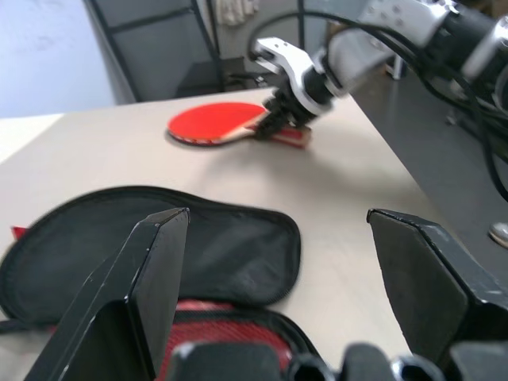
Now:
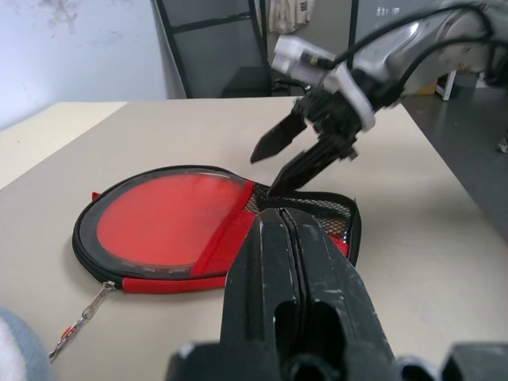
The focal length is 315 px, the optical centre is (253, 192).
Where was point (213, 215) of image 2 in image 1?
hidden
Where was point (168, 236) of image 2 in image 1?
hidden
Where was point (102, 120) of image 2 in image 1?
[35, 137]
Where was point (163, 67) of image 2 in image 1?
[107, 71]
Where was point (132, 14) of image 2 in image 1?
[63, 16]
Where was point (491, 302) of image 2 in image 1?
hidden
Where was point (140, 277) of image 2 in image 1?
hidden
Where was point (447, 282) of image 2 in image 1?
hidden
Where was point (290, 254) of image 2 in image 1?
on the gripper
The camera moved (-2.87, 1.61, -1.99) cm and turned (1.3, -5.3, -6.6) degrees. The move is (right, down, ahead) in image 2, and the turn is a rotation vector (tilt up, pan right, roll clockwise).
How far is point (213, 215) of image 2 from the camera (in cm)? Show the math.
Match in image 1: hidden, so can't triangulate
Depth by eye: about 32.1 cm
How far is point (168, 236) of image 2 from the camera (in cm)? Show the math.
Match in image 1: hidden, so can't triangulate
Depth by eye: about 29.9 cm
